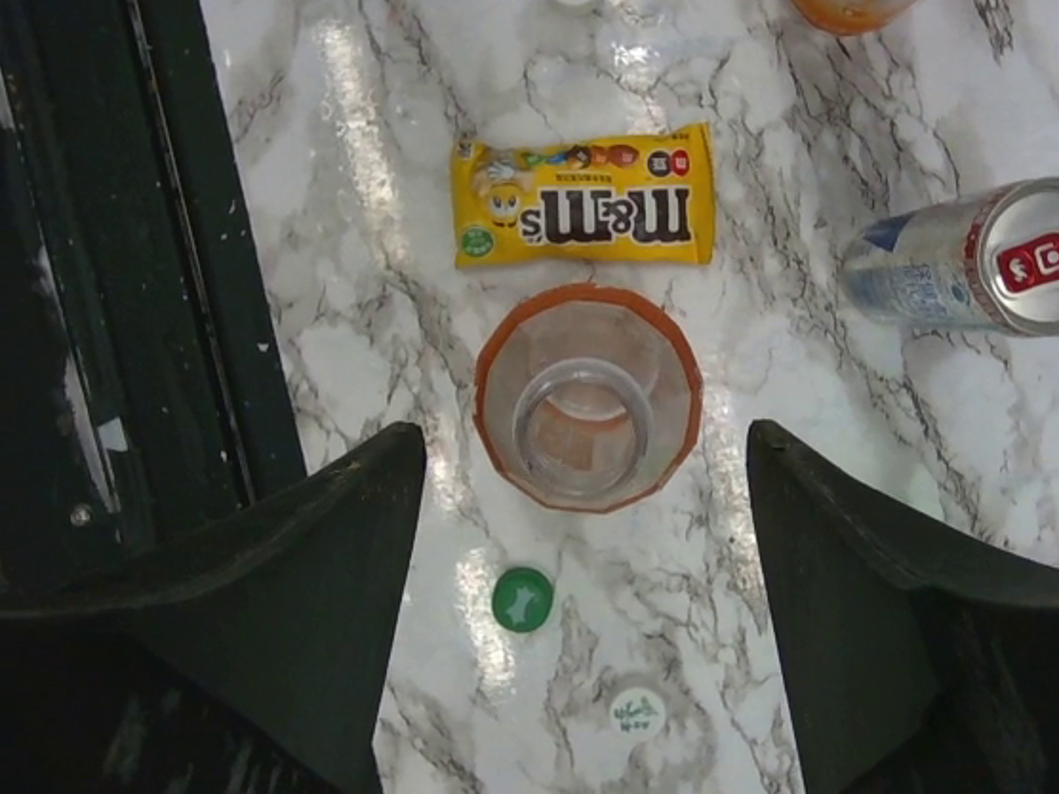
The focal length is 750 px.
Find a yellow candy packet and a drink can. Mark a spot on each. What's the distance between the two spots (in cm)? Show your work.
Yellow candy packet: at (610, 198), depth ≈ 34.6 cm
Drink can: at (1029, 259), depth ≈ 23.8 cm
Offset in the image plane ≈ 14.0 cm
Depth offset = 34.6 − 23.8 = 10.8 cm
Distance = √(offset in the image plane² + depth offset²) = √(14.0² + 10.8²) = 17.7 cm
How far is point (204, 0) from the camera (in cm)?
35.7
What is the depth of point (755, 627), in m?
0.38
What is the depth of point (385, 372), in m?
0.37
